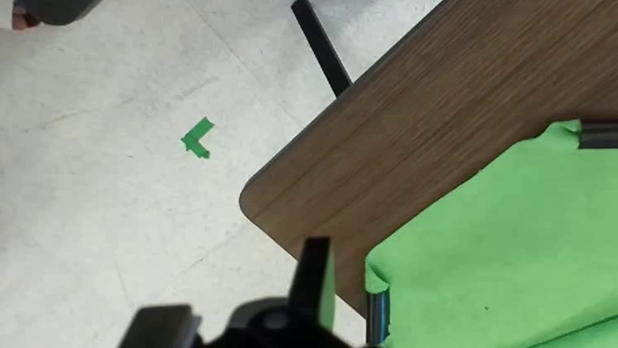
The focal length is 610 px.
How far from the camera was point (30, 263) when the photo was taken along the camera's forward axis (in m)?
1.419

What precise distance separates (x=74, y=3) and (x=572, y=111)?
0.321 m

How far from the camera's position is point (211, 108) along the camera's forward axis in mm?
1215

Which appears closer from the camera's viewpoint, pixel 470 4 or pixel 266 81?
pixel 470 4

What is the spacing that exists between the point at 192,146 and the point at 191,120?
56mm

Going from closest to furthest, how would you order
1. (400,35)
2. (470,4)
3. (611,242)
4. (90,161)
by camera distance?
(470,4) < (611,242) < (400,35) < (90,161)

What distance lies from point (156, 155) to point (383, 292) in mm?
876

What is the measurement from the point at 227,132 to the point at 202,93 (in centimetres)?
8.7

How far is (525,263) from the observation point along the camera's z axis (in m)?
0.462

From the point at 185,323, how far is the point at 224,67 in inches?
43.13

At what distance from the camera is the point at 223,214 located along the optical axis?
1.312 meters

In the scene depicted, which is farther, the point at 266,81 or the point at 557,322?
the point at 266,81

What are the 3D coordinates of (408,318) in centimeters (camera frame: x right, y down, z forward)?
(8.2, 12.0, 49.7)

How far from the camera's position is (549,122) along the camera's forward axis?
41.2 centimetres

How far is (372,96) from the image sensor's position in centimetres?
42.0

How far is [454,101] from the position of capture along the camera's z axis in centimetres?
41.4

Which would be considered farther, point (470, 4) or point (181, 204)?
point (181, 204)

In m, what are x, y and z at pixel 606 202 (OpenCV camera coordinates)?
(0.220, 0.021, 0.428)

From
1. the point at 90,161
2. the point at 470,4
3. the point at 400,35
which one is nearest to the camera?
the point at 470,4

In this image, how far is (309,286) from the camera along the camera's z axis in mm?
127

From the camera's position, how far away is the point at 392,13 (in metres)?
1.091

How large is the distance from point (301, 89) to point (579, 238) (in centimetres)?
79.2

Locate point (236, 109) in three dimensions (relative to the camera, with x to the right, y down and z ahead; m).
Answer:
(-0.136, -0.123, 1.209)
